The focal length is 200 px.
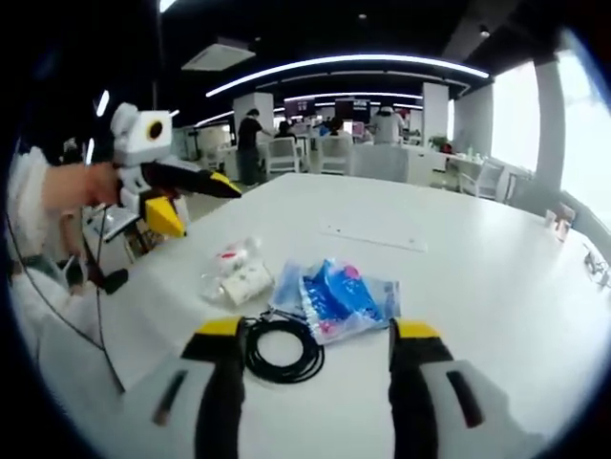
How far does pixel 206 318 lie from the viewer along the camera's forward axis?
0.293 m

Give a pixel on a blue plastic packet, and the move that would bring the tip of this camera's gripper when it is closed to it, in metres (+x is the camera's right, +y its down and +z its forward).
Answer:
[339,296], offset (0.026, 0.041, 0.158)

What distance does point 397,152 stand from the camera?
45.89 inches

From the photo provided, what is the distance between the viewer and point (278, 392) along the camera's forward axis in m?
0.191

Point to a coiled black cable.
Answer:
[282, 349]

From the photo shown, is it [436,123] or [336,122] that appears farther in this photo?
[436,123]

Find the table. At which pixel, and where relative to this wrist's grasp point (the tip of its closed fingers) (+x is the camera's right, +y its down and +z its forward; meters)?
(458, 239), offset (0.403, -0.034, 0.337)

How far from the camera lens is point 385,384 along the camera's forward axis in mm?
190

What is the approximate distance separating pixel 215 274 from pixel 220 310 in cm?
6.6

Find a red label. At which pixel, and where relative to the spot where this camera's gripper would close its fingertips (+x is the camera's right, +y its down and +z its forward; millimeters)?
[229,255], offset (-177, -9, 241)

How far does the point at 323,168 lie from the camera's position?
8.539 feet

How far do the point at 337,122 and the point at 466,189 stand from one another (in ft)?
6.961

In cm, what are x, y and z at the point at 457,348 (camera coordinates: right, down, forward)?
(22.1, 17.9, 20.8)

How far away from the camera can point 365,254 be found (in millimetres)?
440

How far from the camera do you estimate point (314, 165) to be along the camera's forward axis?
11.489 feet

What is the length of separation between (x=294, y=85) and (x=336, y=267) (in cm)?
634.2

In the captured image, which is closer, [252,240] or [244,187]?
[252,240]

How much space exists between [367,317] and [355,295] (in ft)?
0.194

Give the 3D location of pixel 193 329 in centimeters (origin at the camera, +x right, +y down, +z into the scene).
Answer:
(-20.8, 16.8, 26.9)

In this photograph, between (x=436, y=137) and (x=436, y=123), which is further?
(x=436, y=123)

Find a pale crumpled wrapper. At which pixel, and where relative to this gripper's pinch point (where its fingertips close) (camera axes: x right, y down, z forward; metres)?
[239,282], offset (-0.134, 0.027, 0.178)

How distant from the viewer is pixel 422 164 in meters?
2.562
